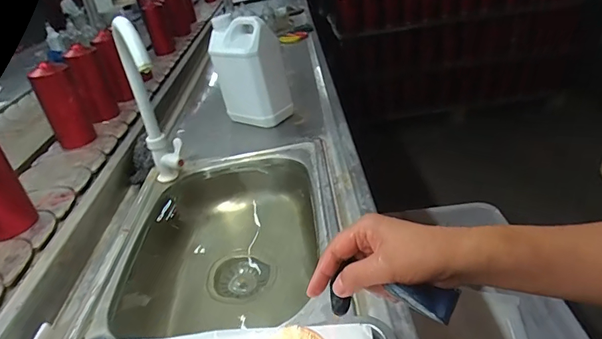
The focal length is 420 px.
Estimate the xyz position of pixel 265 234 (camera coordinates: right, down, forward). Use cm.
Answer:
(-6.0, 11.1, 71.8)

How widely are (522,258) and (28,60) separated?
2344 mm

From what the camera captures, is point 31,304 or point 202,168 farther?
point 202,168

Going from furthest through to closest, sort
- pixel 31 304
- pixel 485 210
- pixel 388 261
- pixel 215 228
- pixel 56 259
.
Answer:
pixel 485 210 → pixel 215 228 → pixel 56 259 → pixel 31 304 → pixel 388 261

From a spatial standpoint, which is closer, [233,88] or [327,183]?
[327,183]

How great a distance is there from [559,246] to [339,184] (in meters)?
0.395

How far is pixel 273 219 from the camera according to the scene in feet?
2.400

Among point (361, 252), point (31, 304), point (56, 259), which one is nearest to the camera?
point (361, 252)

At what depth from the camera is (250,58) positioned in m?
0.859

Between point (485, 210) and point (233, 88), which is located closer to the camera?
point (233, 88)

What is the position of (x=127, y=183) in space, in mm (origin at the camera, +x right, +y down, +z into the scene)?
(-355, 29, 868)

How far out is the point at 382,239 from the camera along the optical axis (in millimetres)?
352

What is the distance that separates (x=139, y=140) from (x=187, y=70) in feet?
1.603

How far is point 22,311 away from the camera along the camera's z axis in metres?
0.525

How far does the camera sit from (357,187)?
667 millimetres

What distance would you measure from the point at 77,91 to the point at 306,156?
2.034ft

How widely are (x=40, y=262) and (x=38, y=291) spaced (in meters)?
0.071

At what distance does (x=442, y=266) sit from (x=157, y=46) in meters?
1.630

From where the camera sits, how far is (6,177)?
684 mm

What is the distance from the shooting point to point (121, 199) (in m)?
0.840

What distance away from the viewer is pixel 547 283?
338 mm

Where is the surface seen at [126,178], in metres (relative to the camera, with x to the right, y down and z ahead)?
(-0.356, 0.018, 0.863)

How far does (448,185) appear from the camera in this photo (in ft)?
6.287
